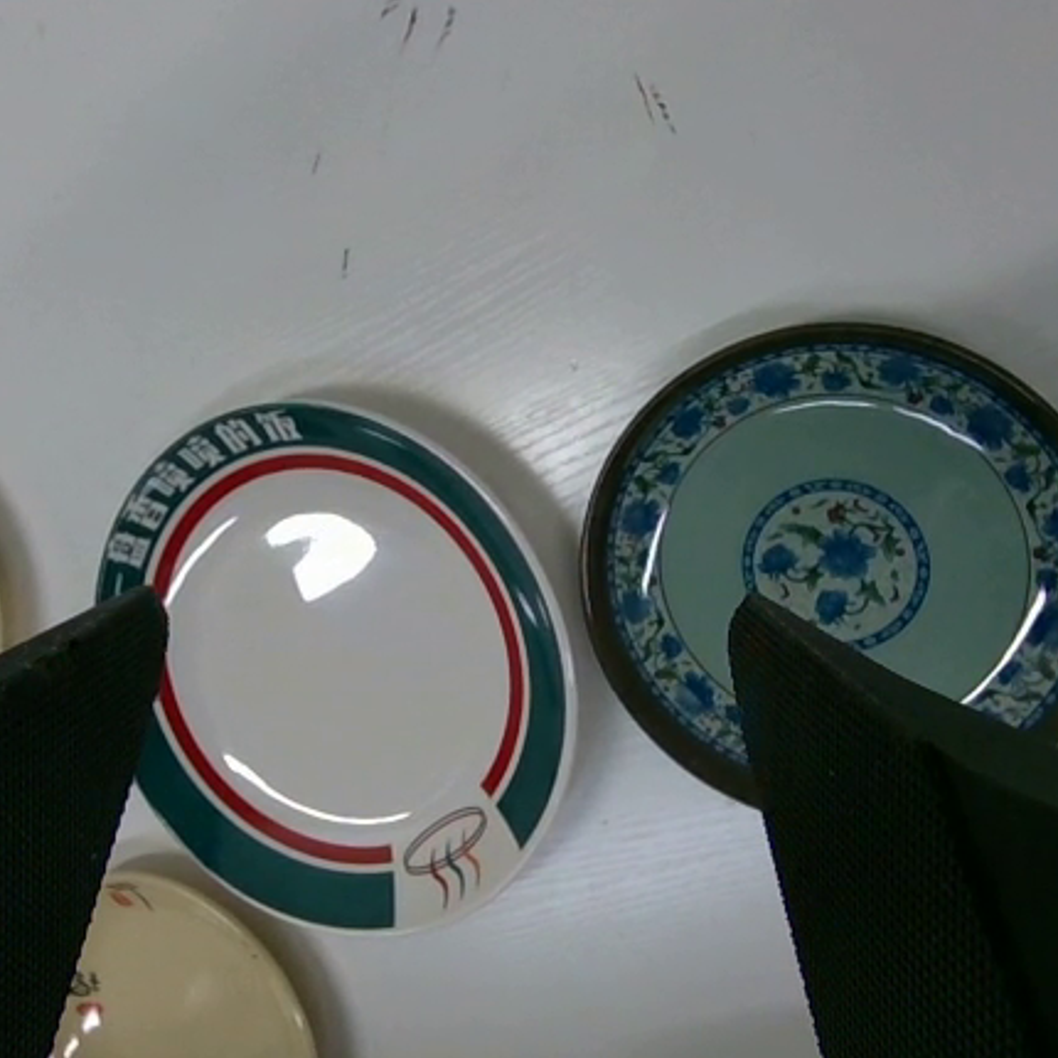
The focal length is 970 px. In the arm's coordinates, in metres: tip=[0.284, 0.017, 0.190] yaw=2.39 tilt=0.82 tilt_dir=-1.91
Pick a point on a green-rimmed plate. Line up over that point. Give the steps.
Green-rimmed plate: at (365, 729)
Spot straight below the gripper: (678, 483)
Error right in the picture ~ -0.114 m
Error up in the picture ~ -0.100 m
Picture right, in the arm's axes = (cos(yaw), sin(yaw)) = (cos(2.39), sin(2.39)) = (-0.731, 0.683)
Picture up, in the arm's axes = (-sin(yaw), cos(yaw)) = (-0.683, -0.731)
Move = error right * picture right + error up * picture up = -0.114 * (-0.731, 0.683) + (-0.100) * (-0.683, -0.731) = (0.152, -0.005) m
Target = tip + move = (0.284, 0.017) + (0.152, -0.005) = (0.436, 0.012) m
Length of the move = sqrt(0.152**2 + (-0.005)**2) = 0.152 m
Lined up already (within 0.02 m)? 0.152 >= 0.02, so no
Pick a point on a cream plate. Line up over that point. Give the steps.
Cream plate: at (178, 1000)
Spot straight below the gripper: (678, 483)
Error right in the picture ~ -0.213 m
Error up in the picture ~ -0.241 m
Picture right, in the arm's axes = (cos(yaw), sin(yaw)) = (cos(2.39), sin(2.39)) = (-0.731, 0.683)
Picture up, in the arm's axes = (-sin(yaw), cos(yaw)) = (-0.683, -0.731)
Move = error right * picture right + error up * picture up = -0.213 * (-0.731, 0.683) + (-0.241) * (-0.683, -0.731) = (0.320, 0.031) m
Target = tip + move = (0.284, 0.017) + (0.320, 0.031) = (0.604, 0.048) m
Length of the move = sqrt(0.320**2 + 0.031**2) = 0.321 m
Lined up already (within 0.02 m)? 0.321 >= 0.02, so no
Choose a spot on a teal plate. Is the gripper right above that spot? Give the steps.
Teal plate: at (850, 471)
Spot straight below the gripper: (678, 483)
Error right in the picture ~ 0.050 m
Error up in the picture ~ 0.005 m
Picture right, in the arm's axes = (cos(yaw), sin(yaw)) = (cos(2.39), sin(2.39)) = (-0.731, 0.683)
Picture up, in the arm's axes = (-sin(yaw), cos(yaw)) = (-0.683, -0.731)
Move = error right * picture right + error up * picture up = 0.050 * (-0.731, 0.683) + 0.005 * (-0.683, -0.731) = (-0.040, 0.030) m
Target = tip + move = (0.284, 0.017) + (-0.040, 0.030) = (0.244, 0.047) m
Length of the move = sqrt((-0.040)**2 + 0.030**2) = 0.050 m
Lined up (within 0.02 m)? 0.050 >= 0.02, so no
